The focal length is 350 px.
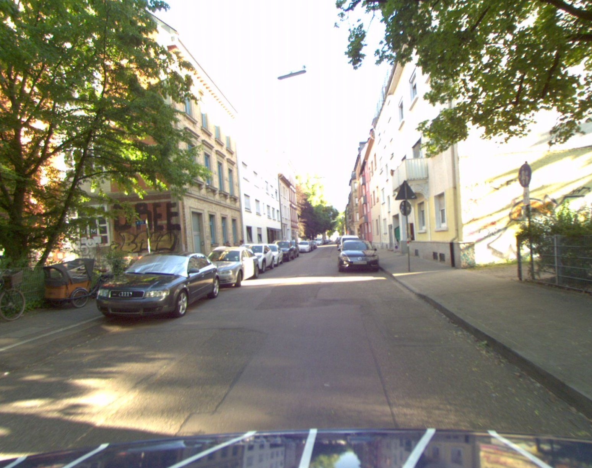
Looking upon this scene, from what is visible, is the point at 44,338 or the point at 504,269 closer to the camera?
the point at 44,338

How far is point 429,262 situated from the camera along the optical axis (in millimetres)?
16291

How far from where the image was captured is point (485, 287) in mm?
9131

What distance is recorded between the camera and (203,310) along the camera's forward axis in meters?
9.36

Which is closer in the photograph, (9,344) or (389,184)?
(9,344)

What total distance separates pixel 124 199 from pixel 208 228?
15.3 feet

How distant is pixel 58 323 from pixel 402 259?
58.9 feet

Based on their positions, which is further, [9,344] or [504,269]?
[504,269]

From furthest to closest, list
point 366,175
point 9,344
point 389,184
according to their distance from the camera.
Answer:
1. point 366,175
2. point 389,184
3. point 9,344

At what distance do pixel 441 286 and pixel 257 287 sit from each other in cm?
646

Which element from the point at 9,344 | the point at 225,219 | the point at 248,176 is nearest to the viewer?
the point at 9,344

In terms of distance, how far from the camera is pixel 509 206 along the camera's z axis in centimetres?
1185

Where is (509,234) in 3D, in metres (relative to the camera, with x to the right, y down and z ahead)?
(7.52, 0.04, 11.86)

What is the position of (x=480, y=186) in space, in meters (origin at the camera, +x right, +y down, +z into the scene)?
(6.50, -1.63, 12.01)

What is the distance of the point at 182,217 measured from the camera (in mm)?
17713

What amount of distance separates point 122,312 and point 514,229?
1230cm

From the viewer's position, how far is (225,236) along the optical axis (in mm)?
24498

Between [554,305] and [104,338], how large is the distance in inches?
351

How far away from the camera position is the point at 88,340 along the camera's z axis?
6822 millimetres

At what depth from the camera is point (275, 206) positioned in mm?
43653

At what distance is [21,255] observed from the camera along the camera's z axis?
11.8m

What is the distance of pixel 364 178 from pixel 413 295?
40159 millimetres

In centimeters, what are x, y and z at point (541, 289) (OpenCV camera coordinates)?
(578, 131, 779)
